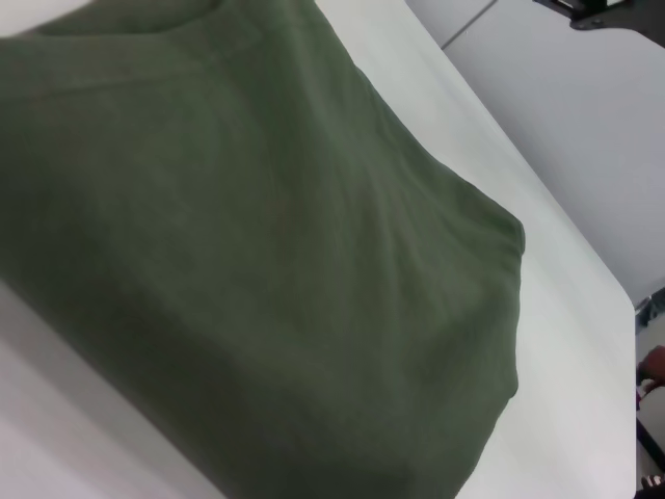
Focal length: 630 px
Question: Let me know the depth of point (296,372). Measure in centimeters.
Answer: Approximately 18.6 centimeters.

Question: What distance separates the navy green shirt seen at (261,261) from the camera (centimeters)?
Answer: Close to 19.9 centimeters.

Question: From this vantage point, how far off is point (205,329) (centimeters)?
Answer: The camera is 17.2 centimeters from point (205,329).

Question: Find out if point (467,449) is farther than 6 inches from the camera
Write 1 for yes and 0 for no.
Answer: 1

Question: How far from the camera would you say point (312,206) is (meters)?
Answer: 0.225 meters.

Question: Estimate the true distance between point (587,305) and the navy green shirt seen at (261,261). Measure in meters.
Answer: I get 0.480 meters.

